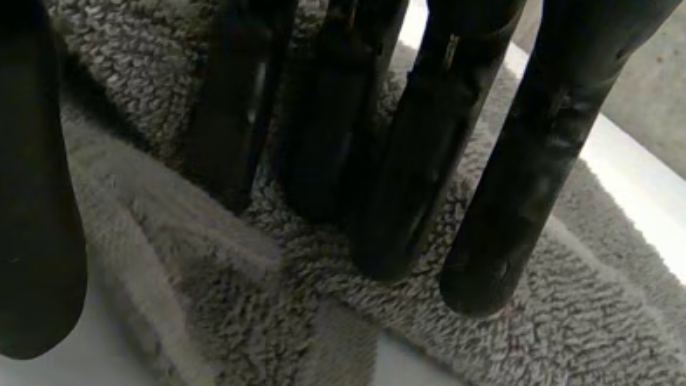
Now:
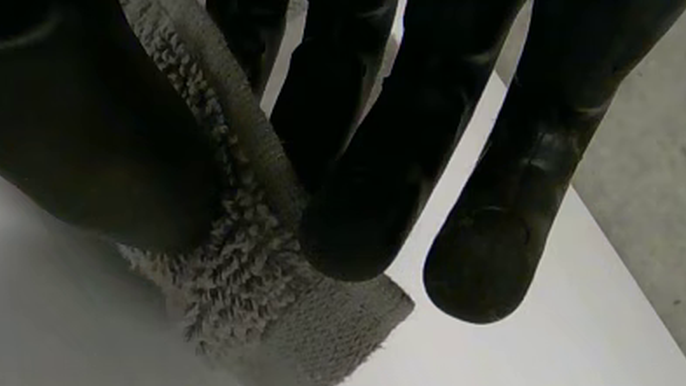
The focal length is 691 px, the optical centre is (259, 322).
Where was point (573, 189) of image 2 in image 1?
out of view
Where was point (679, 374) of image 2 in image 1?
out of view
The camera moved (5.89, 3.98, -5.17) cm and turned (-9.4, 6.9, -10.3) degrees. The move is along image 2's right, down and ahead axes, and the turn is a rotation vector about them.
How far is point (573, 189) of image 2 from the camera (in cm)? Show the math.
Same point in image 1: out of view, so can't triangulate
Depth by eye ≈ 60.6 cm
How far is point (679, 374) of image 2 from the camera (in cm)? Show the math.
Same point in image 1: out of view, so can't triangulate
Depth by eye ≈ 54.5 cm
